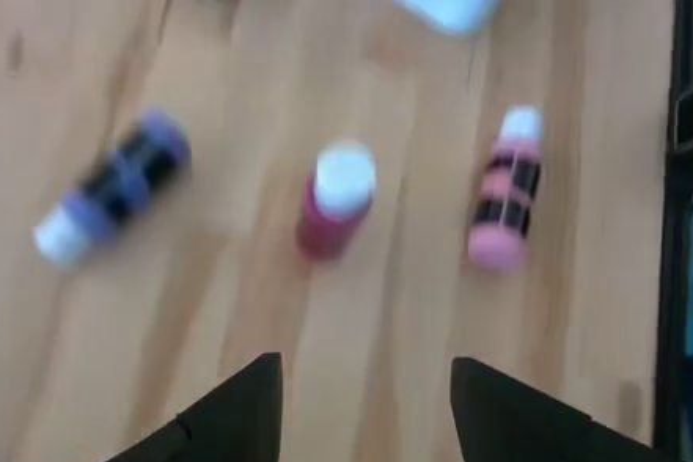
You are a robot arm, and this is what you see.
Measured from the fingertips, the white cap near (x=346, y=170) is 14 cm away.
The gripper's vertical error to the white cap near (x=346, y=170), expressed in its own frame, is 3 cm up.
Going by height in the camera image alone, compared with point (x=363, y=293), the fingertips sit lower.
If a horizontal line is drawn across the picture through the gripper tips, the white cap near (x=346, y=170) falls above it.
